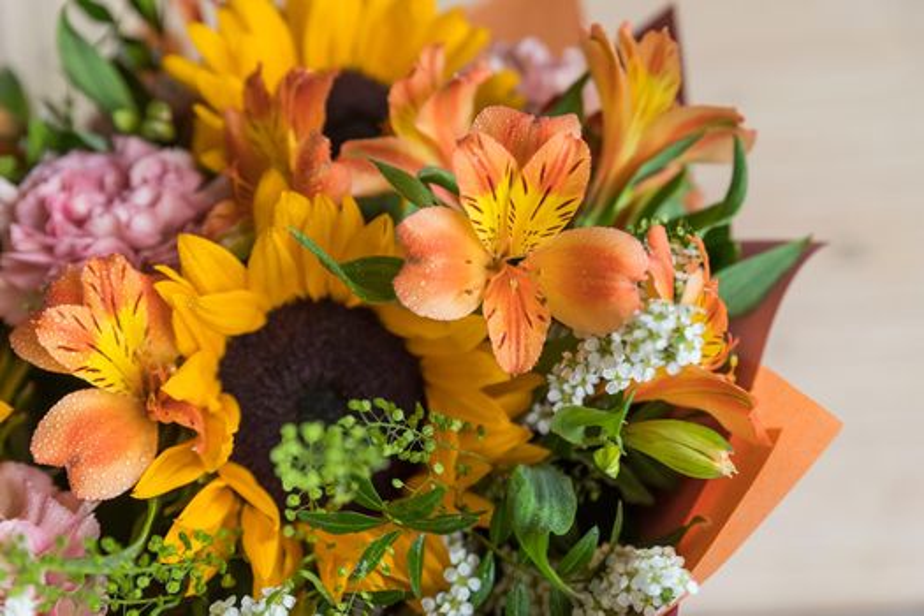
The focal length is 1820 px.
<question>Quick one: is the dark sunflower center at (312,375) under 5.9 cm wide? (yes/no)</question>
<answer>yes</answer>
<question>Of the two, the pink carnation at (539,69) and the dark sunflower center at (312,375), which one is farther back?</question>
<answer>The pink carnation, it's more distant.</answer>
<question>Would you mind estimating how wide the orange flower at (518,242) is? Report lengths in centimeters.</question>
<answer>About 6.1 cm across.</answer>
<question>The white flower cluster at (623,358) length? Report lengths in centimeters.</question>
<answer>around 4.8 cm</answer>
